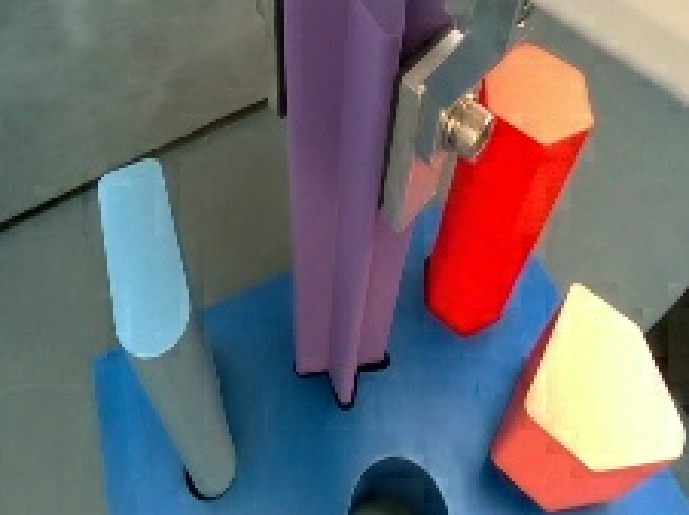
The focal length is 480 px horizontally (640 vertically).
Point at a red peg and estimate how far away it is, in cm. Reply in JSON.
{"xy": [498, 205], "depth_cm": 18.1}
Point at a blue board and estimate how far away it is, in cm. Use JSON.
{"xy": [440, 400], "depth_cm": 22.2}
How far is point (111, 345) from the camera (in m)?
0.288
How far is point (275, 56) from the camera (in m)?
0.143
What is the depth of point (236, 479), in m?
0.206
